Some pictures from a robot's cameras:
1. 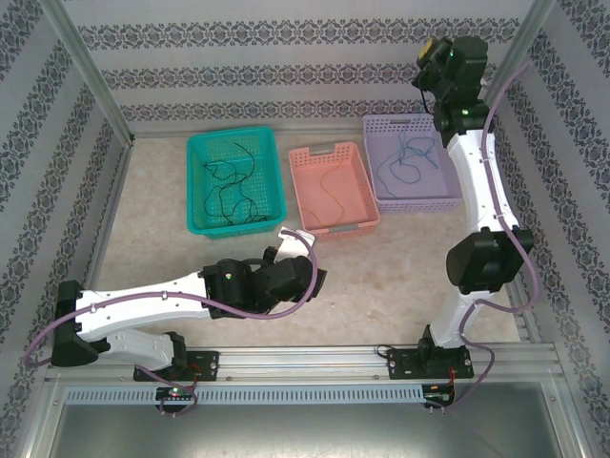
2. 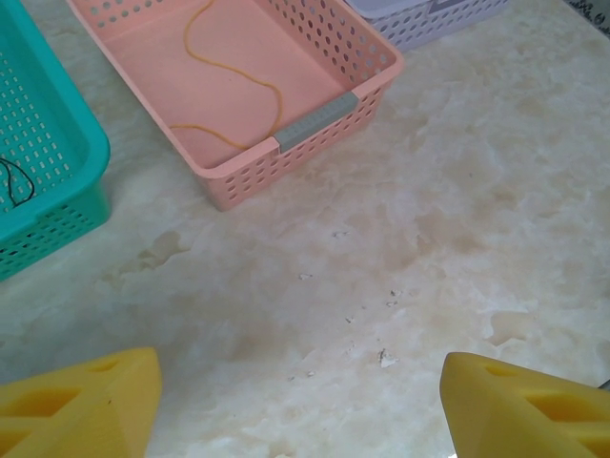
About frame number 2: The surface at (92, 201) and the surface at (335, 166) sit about 21.9 centimeters from each other.
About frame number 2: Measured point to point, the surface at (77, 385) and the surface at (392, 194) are 33.1 centimeters apart.
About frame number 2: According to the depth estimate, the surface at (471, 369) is 8.1 centimeters from the camera.
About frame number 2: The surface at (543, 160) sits 38.9 centimeters from the camera.
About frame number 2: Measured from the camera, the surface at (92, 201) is 29.1 centimeters away.
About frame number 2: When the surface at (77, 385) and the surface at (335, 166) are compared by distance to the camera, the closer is the surface at (77, 385).
